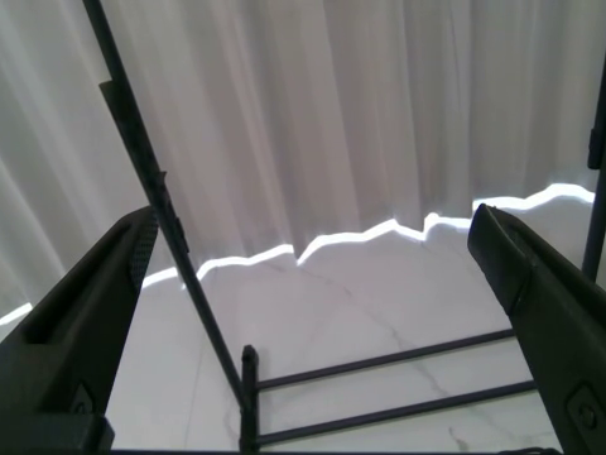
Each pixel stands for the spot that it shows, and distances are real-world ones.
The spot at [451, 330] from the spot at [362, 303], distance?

25 centimeters.

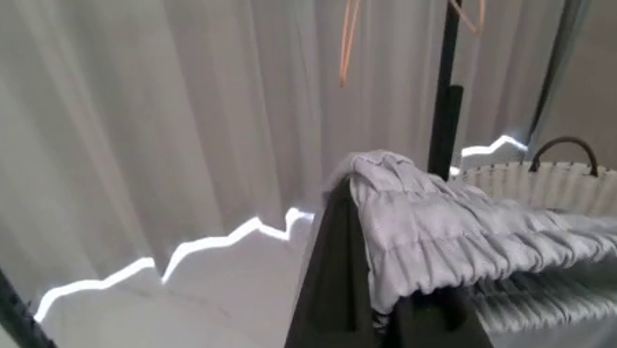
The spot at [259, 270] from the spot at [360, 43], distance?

80 centimeters.

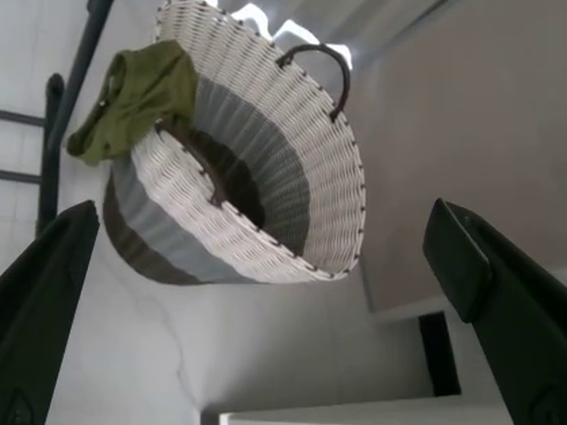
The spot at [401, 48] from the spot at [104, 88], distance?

110 centimeters.

